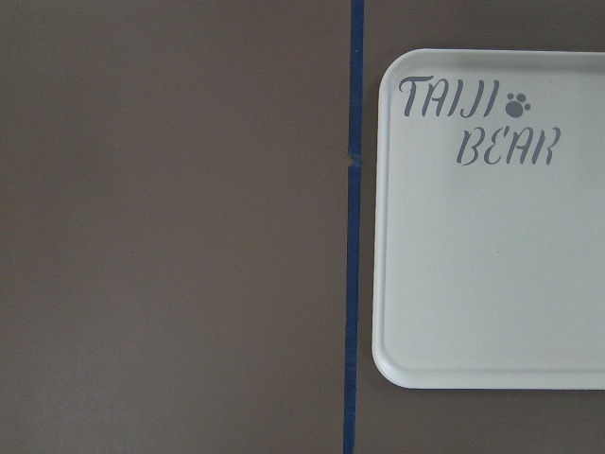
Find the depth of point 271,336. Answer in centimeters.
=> About 36.6 cm.
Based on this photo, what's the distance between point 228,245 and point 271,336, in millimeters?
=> About 84 mm.
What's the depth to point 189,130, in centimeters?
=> About 35.0 cm.
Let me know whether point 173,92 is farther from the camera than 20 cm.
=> Yep.
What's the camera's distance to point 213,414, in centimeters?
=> About 37.2 cm.
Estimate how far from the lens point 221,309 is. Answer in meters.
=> About 0.364 m.
